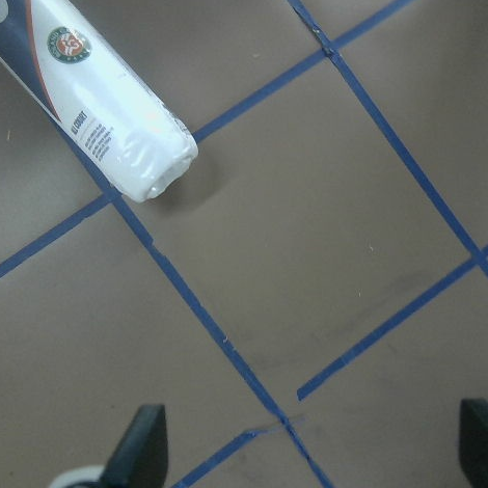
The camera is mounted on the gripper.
Tell me if the bucket at <75, 83> is further right than the fingers. Return a boolean. Answer: false
How far above or below the gripper's pointing line does the bucket at <75, 83> sit in the in-hand camera (cm)? Round it. Answer: 15 cm up
